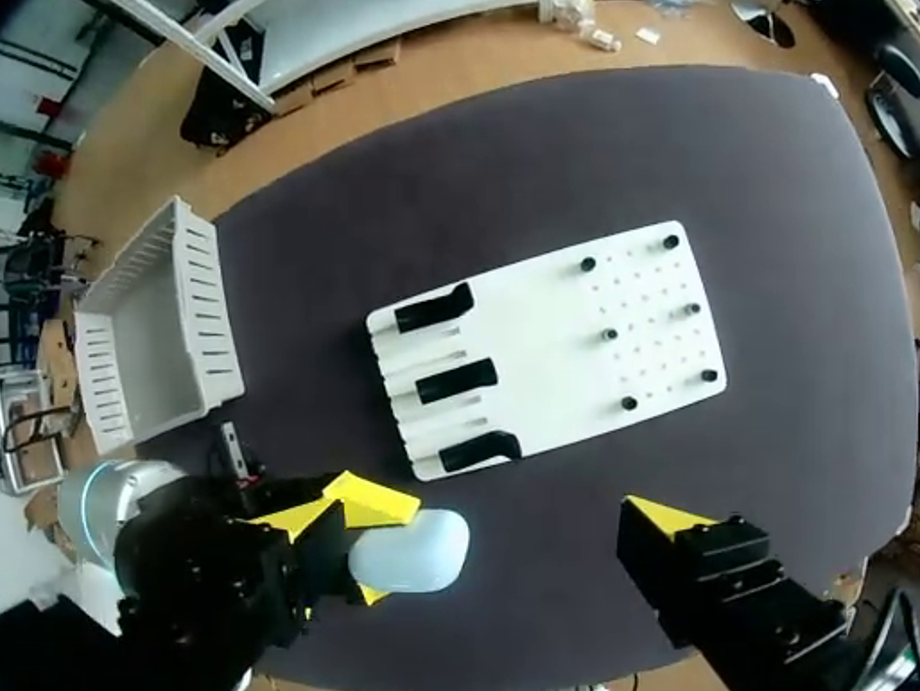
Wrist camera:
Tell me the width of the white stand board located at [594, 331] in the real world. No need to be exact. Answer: Around 157 mm across.
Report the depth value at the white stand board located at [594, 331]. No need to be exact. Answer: I'd estimate 309 mm.
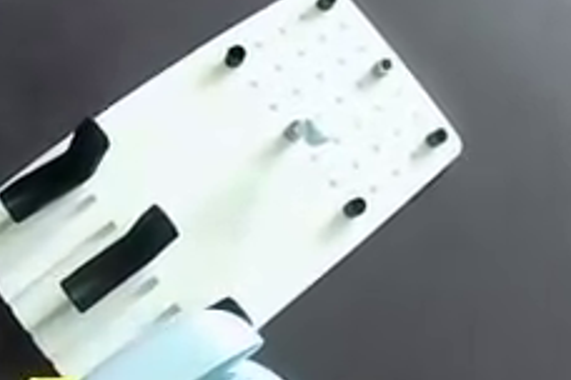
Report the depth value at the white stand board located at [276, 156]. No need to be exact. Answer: I'd estimate 322 mm.
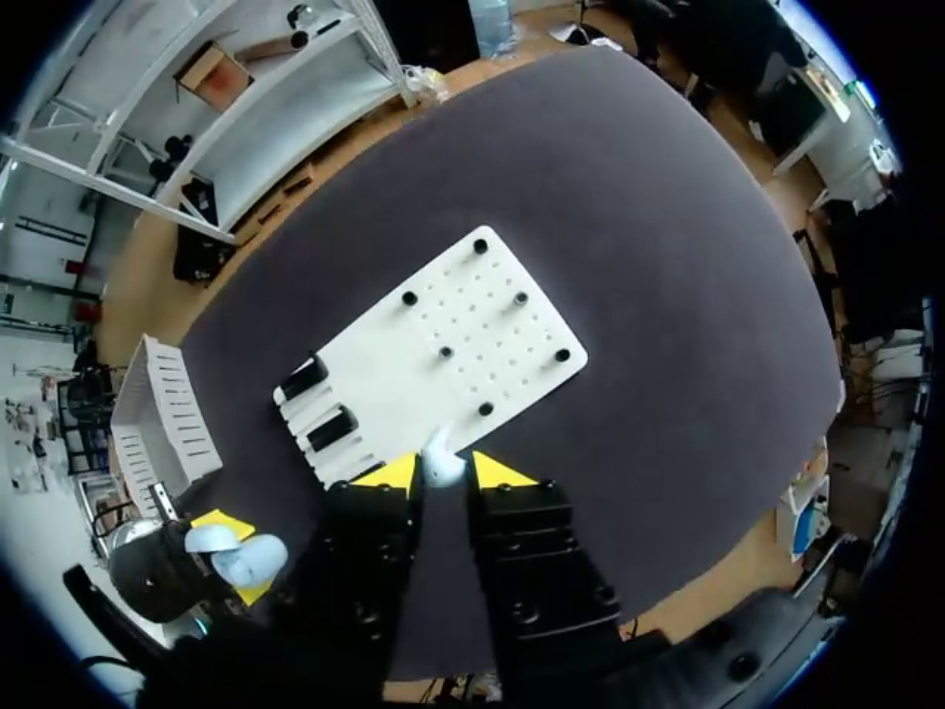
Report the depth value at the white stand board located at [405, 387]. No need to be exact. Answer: I'd estimate 285 mm.
